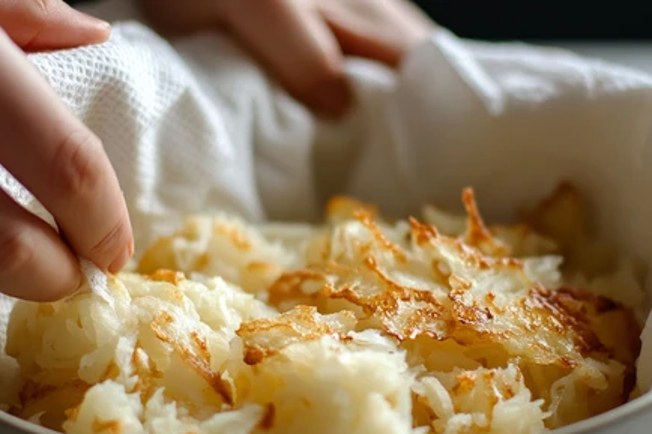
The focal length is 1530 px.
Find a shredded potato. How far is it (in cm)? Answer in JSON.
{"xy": [337, 340], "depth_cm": 34.2}
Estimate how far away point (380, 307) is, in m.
0.365
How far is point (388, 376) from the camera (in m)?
0.320
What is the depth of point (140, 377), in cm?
33.8
